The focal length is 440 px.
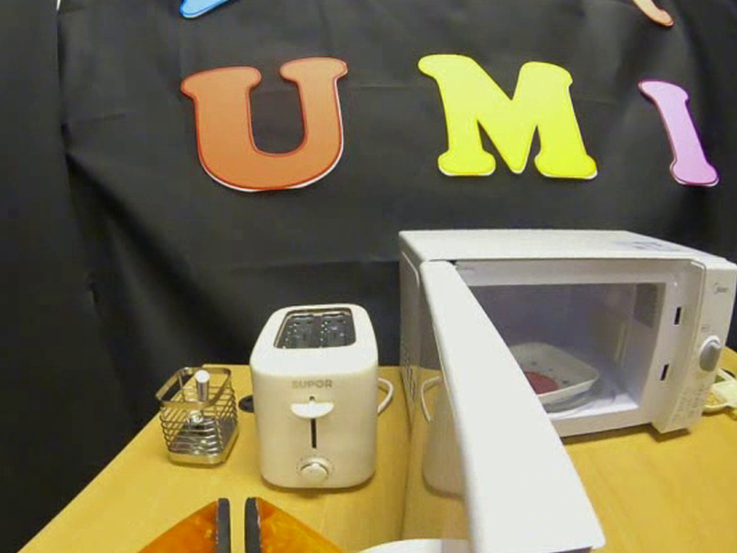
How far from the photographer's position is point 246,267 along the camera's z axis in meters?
0.721

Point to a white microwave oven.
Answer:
(574, 315)

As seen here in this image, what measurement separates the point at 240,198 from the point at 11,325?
0.474m

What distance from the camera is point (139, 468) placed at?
0.388m

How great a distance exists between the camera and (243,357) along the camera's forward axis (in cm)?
74.7

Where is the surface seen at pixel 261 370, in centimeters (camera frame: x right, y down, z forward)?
(-9.3, 9.4, 35.9)

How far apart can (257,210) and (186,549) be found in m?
0.680

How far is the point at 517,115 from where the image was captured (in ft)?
2.474

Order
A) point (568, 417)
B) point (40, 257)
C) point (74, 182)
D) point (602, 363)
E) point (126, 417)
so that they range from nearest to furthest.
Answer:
point (568, 417), point (602, 363), point (40, 257), point (74, 182), point (126, 417)

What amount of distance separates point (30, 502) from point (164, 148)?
0.811 meters

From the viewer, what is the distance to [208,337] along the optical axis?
742 mm

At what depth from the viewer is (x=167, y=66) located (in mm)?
666

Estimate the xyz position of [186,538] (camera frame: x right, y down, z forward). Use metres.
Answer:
(-0.048, 0.087, 0.093)

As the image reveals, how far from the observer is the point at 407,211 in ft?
2.462

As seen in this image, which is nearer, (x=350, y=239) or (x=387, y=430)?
(x=387, y=430)

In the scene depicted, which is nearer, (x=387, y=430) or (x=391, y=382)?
(x=387, y=430)

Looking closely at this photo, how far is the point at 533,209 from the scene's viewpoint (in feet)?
2.536

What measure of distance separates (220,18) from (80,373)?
2.762 ft
